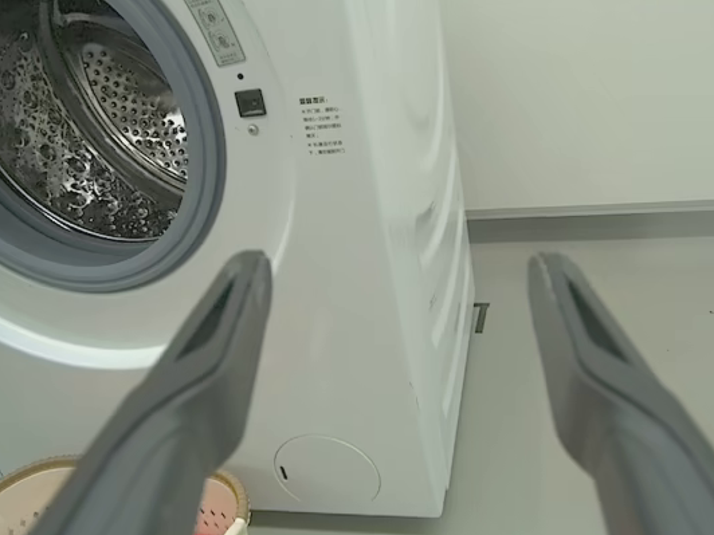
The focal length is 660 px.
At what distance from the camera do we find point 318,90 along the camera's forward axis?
48.0cm

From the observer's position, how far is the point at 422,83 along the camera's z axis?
0.701 m

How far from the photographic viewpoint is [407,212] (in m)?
0.598

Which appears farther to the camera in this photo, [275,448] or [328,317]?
[275,448]

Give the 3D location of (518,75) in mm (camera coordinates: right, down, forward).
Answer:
(257, -311, 1059)

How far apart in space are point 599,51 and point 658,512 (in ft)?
3.506

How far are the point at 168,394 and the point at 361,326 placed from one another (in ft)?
1.620

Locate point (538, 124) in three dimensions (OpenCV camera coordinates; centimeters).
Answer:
(29.8, -24.0, 108.9)

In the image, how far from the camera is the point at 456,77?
3.555 ft

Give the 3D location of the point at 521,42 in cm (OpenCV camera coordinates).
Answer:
(25.6, -35.7, 103.4)

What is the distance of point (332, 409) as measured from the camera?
24.81 inches

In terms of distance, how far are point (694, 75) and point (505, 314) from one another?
1.539 feet

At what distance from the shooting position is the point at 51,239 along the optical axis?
27.11 inches

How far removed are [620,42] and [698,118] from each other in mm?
176

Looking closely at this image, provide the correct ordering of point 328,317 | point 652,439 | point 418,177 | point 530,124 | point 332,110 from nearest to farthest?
1. point 652,439
2. point 332,110
3. point 328,317
4. point 418,177
5. point 530,124

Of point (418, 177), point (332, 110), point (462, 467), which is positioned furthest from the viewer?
point (462, 467)

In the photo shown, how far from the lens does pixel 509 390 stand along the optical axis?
87.8cm

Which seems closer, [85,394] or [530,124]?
[85,394]

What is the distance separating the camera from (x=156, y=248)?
23.56 inches

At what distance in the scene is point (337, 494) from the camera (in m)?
0.689

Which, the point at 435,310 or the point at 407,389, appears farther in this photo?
the point at 435,310

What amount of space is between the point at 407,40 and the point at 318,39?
0.200 metres

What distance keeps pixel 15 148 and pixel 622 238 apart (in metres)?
0.979
